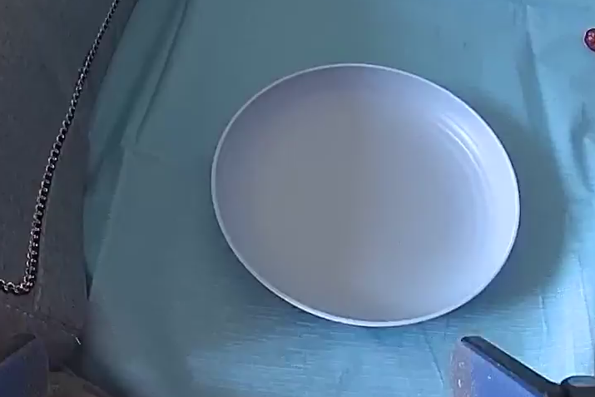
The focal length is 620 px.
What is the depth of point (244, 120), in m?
0.408
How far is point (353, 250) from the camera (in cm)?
37.6
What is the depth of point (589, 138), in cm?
42.4
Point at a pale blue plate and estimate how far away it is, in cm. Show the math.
Position in the image: (361, 189)
Opposite edges: (212, 195), (518, 195)
Size in pixels = 518 - 212 = 306 px
Physical size ~ 19.5 cm
Depth = focal length * physical size / size in pixels = 620 * 19.5 / 306 = 39.5 cm
